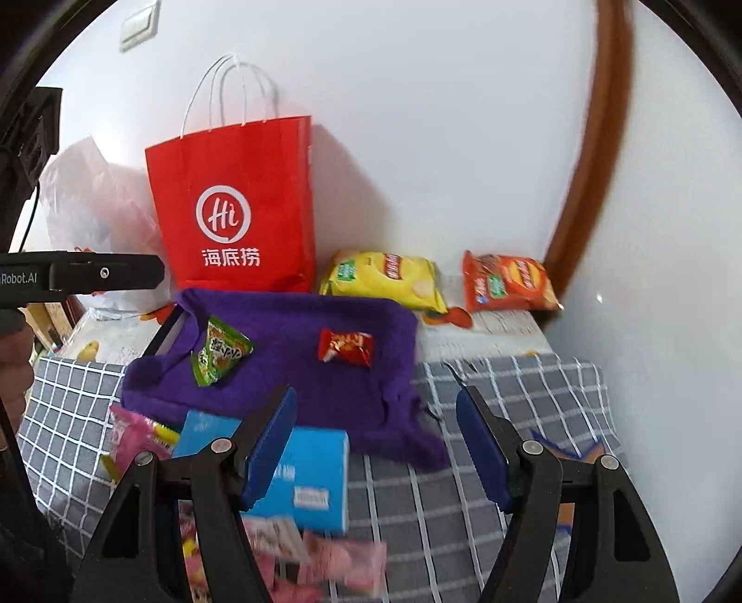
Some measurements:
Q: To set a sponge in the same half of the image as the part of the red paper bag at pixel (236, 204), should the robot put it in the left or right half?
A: left
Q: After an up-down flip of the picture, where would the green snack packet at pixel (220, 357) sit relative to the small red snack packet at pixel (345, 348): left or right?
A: left
